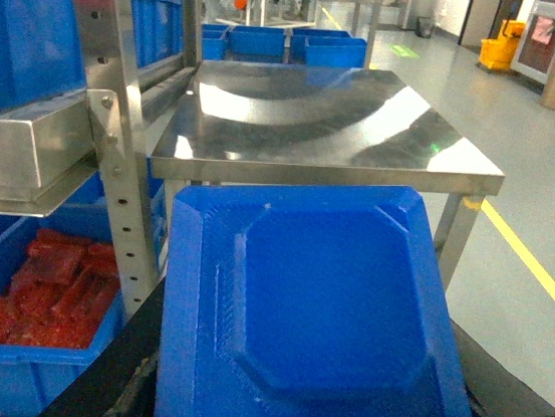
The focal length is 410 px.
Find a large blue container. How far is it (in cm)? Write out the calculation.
Location: (304, 310)
Endpoints: (165, 301), (445, 301)
Apparent size = 445 - 165 = 280 px
True size ~ 4.3 cm
Depth = focal length * true size / apparent size = 410 * 4.3 / 280 = 6.3 cm
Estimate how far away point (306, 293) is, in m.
0.064
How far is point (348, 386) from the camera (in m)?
0.060
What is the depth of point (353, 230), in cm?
6.6
